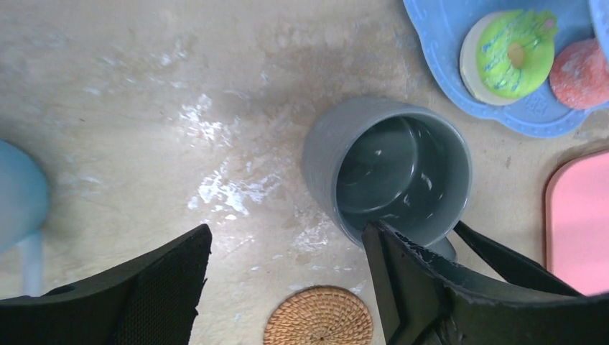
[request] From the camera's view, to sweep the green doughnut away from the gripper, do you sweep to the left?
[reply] no
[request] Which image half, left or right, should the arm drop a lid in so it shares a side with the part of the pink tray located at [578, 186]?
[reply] right
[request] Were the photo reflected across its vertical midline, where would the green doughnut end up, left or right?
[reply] left
